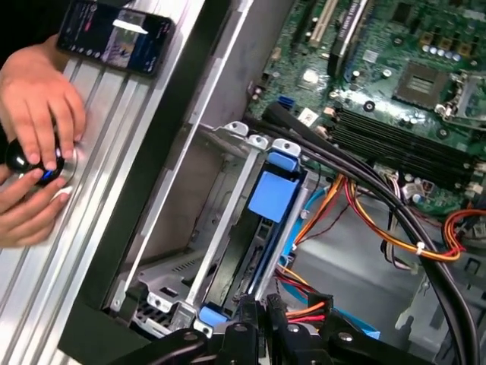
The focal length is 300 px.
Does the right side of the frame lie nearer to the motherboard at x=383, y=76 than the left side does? yes
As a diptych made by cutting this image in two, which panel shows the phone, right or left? left
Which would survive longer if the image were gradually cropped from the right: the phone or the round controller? the round controller
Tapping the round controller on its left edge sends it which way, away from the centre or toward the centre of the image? toward the centre
